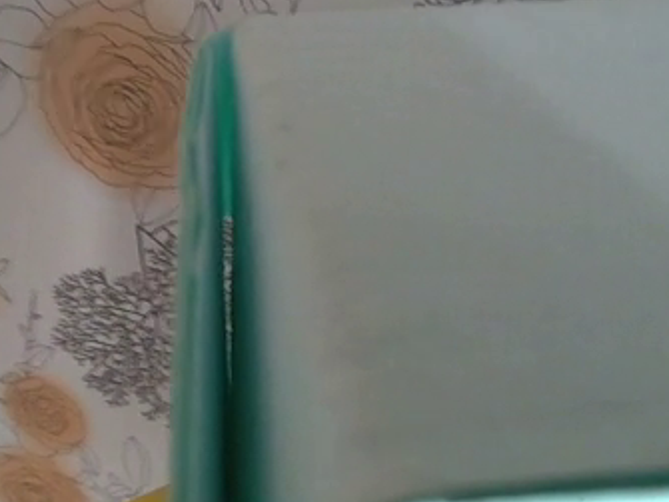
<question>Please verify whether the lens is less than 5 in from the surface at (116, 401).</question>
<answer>no</answer>
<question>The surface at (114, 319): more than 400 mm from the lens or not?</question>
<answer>no</answer>
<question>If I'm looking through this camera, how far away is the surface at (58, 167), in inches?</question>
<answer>6.7</answer>
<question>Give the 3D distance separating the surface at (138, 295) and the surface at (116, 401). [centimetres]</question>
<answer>4.0</answer>
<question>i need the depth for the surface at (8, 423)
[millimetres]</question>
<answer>225</answer>
